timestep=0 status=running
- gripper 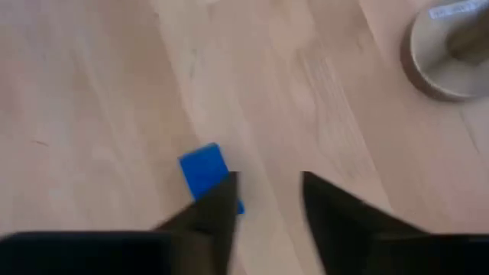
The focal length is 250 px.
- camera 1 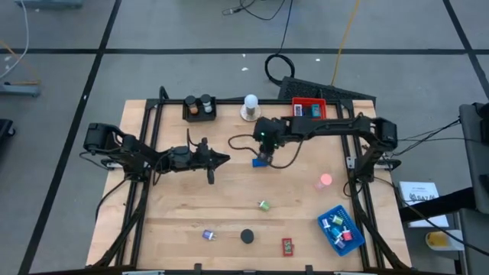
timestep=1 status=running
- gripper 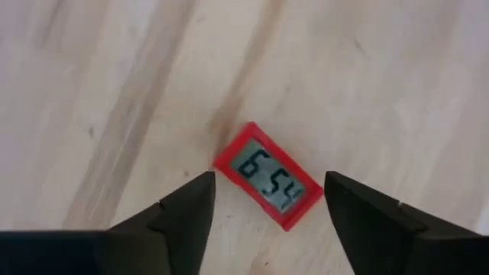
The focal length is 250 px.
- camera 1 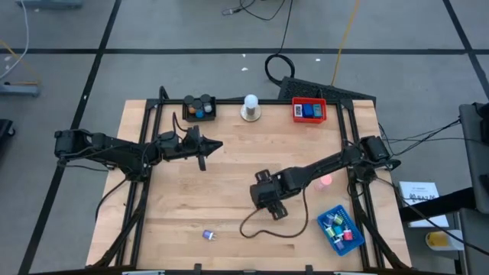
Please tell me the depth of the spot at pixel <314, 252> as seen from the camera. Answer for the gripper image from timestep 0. 20.5 cm
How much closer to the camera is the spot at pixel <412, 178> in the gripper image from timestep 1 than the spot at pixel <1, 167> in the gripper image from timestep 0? 4.8 cm
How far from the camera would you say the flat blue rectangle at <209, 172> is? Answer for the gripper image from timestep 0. 19.0 cm
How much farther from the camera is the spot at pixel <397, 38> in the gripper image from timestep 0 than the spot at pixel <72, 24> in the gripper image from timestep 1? 9.5 cm
